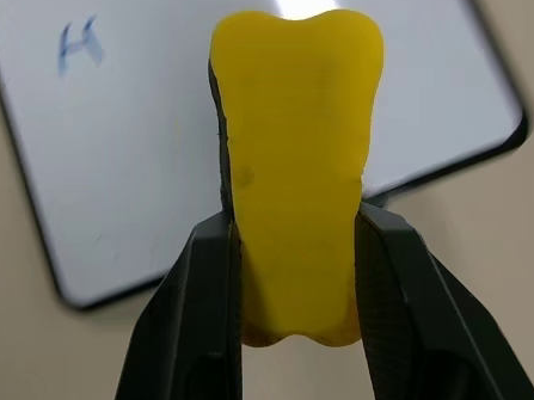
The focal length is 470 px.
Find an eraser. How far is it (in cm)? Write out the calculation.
Location: (296, 171)
Opposite edges: (297, 20), (297, 334)
Span in pixels = 334 − 20 = 314 px
True span ≈ 6.1 cm
Depth = focal length × true span / span in pixels = 470 × 6.1 / 314 = 9.1 cm
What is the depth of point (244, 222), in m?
0.089
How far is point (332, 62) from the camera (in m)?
0.092
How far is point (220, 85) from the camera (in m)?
0.093
